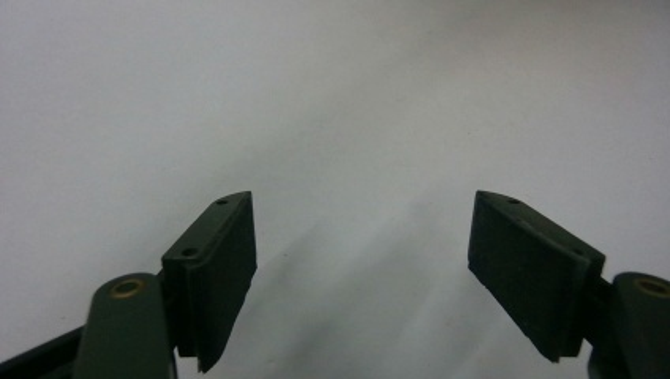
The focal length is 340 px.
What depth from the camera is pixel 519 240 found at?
0.257ft

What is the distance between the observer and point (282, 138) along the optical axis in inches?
5.90

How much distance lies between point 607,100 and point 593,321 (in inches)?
5.75

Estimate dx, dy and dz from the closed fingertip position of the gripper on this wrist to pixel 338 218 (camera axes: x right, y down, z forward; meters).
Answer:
(-0.009, 0.005, 0.020)

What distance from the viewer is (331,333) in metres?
0.112

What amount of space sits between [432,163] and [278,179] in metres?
0.065

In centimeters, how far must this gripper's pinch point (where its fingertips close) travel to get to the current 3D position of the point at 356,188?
2.7

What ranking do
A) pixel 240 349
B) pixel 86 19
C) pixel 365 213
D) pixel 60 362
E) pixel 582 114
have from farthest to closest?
pixel 86 19 → pixel 582 114 → pixel 365 213 → pixel 240 349 → pixel 60 362

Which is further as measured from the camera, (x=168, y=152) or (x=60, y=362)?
(x=168, y=152)

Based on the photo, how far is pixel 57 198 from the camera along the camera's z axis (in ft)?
0.439

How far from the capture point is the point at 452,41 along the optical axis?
0.600 feet

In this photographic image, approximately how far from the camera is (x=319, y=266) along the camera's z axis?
0.404 ft

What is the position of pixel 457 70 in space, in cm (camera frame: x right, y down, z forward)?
(6.3, -6.0, 17.2)

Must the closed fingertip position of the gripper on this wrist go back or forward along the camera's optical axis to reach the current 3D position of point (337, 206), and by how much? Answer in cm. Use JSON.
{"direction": "forward", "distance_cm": 2.2}

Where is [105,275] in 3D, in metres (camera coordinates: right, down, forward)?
(-0.080, 0.031, 0.119)

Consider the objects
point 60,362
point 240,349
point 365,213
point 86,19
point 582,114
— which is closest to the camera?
point 60,362

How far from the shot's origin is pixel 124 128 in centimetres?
15.1

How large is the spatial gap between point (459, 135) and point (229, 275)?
0.118 m

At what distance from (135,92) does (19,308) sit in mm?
99

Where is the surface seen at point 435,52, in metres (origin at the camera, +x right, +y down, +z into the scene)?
(0.053, -0.071, 0.179)

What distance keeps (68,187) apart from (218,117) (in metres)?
0.066

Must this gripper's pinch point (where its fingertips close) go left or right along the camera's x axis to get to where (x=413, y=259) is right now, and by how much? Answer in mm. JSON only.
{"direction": "right", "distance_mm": 18}

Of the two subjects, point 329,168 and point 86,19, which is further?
point 86,19

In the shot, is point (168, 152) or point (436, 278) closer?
point (436, 278)

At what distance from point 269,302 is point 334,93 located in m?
0.099

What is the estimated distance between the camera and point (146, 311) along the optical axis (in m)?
0.058

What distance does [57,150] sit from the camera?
5.69 inches
